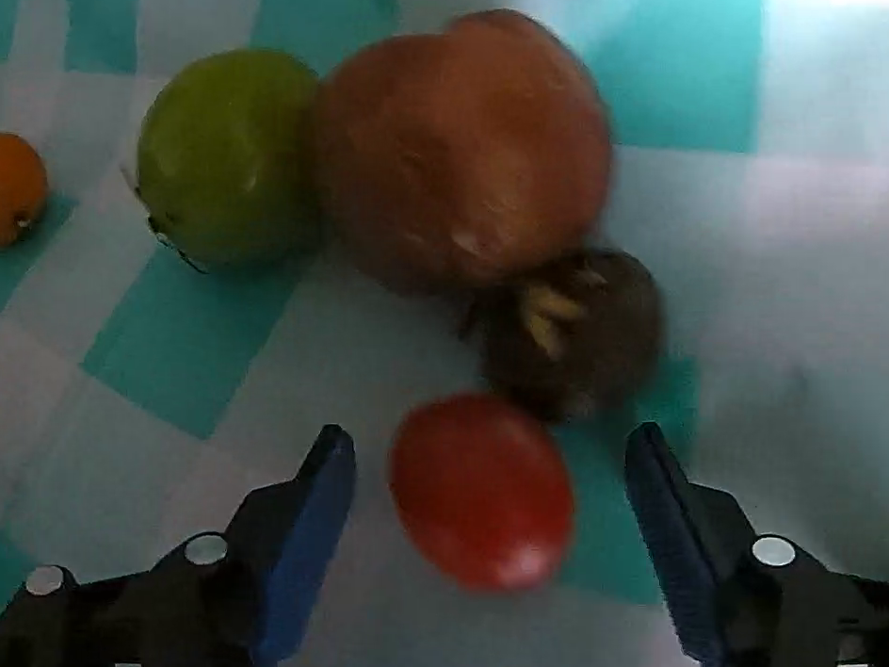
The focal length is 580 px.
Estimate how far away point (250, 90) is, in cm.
14.4
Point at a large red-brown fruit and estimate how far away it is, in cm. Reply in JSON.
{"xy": [458, 148], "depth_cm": 12.4}
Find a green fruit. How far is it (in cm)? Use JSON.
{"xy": [228, 170], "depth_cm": 14.6}
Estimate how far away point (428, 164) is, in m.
0.125
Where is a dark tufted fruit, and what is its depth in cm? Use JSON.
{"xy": [573, 330], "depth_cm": 12.8}
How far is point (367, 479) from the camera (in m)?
0.138
